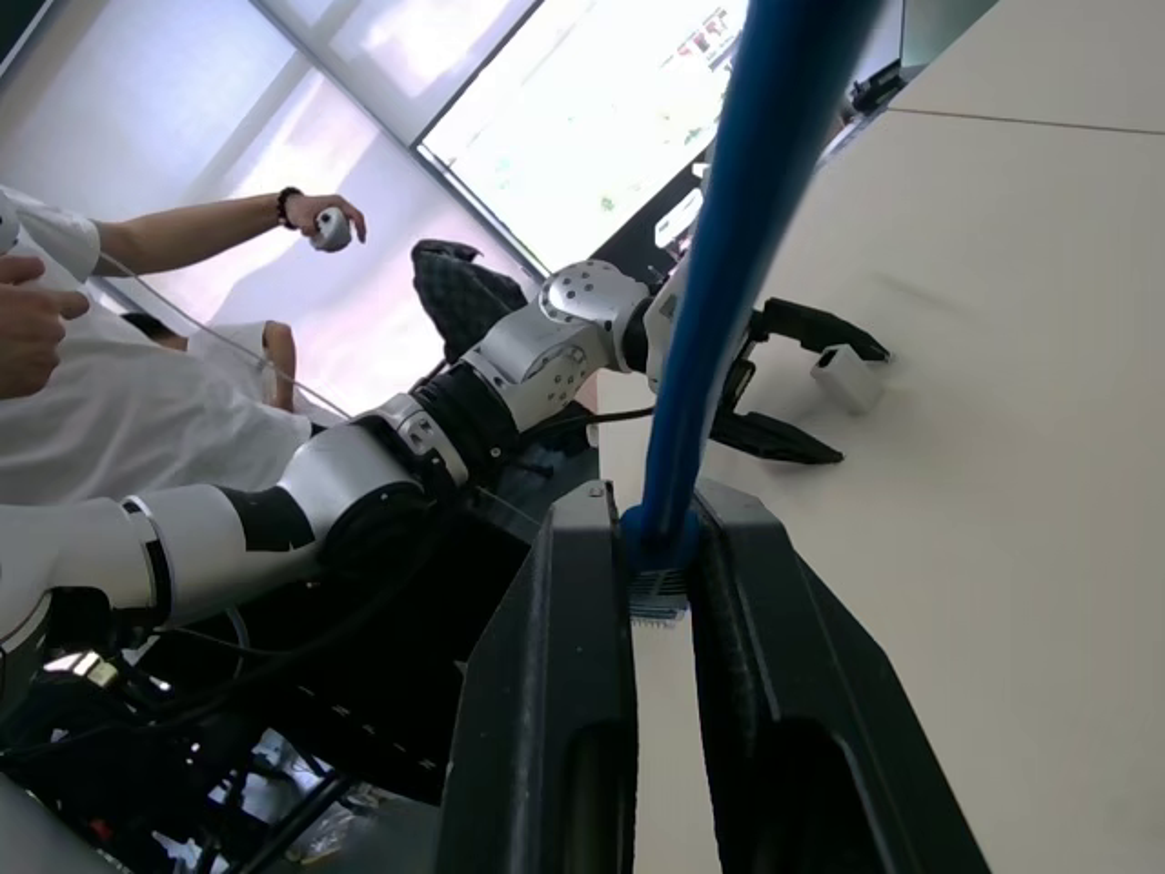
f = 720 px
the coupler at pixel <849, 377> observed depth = 37.7 cm
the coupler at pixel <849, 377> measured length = 3.8 cm
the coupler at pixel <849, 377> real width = 2.6 cm
